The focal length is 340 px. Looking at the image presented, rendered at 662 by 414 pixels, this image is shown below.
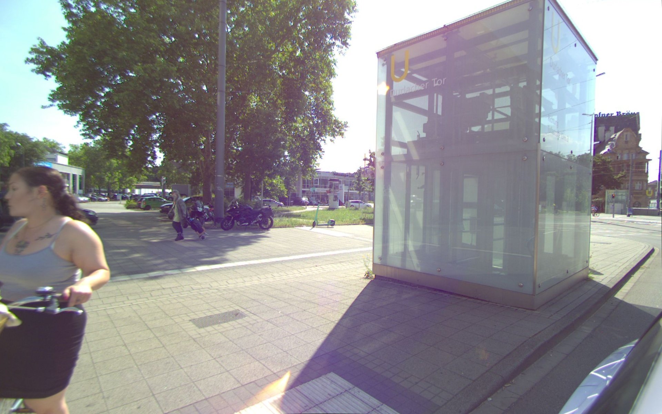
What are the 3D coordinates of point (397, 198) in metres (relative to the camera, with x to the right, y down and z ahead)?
(1.29, -0.09, 6.21)

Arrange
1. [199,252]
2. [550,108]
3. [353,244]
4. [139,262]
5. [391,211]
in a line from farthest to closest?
1. [353,244]
2. [199,252]
3. [139,262]
4. [391,211]
5. [550,108]

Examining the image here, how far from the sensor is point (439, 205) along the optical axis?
5607mm

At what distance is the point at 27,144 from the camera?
5288cm

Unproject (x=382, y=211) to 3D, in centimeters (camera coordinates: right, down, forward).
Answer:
(106, 16, 649)

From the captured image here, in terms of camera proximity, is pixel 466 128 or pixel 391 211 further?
pixel 391 211

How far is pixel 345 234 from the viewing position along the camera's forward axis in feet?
43.2

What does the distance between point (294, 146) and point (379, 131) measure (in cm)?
3029

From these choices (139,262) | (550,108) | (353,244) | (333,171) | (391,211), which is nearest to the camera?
(550,108)

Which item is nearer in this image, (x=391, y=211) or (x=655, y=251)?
(x=391, y=211)

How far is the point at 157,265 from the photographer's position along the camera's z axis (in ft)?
23.6

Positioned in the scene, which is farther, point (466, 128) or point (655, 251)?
point (655, 251)

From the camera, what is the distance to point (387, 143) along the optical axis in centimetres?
638

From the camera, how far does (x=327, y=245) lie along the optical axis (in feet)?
34.6

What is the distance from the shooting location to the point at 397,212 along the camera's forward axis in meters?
6.22

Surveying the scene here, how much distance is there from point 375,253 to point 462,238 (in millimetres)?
1737

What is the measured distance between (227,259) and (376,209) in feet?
12.3

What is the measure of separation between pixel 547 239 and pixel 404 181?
2.33 meters

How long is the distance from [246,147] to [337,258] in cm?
955

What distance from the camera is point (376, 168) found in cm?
654

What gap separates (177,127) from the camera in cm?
1913

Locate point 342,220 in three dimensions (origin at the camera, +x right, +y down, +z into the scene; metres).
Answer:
(0.90, 0.97, 19.72)

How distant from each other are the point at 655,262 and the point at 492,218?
8.08m
